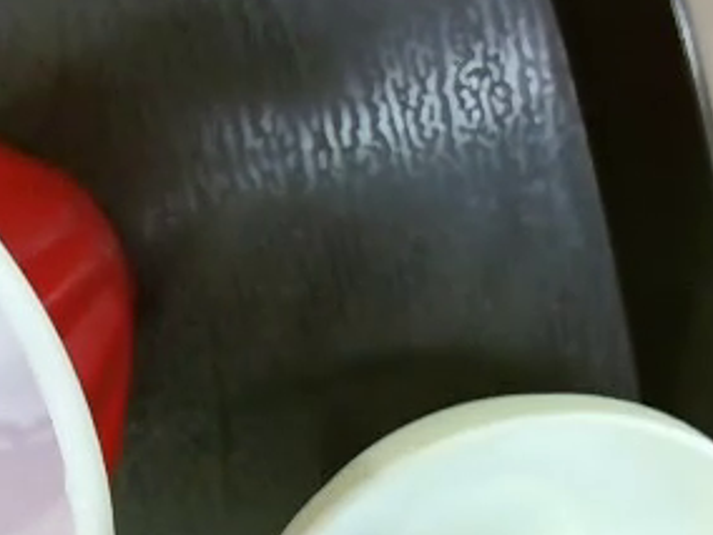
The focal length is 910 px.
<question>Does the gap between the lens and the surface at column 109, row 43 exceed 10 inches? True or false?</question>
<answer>false</answer>
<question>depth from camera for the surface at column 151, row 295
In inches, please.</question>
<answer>7.3</answer>
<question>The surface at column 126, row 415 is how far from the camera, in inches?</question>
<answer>7.4</answer>
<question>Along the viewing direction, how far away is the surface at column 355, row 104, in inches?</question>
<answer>7.2</answer>
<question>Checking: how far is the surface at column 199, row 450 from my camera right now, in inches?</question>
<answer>7.6</answer>
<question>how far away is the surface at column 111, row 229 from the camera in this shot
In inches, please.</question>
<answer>7.0</answer>
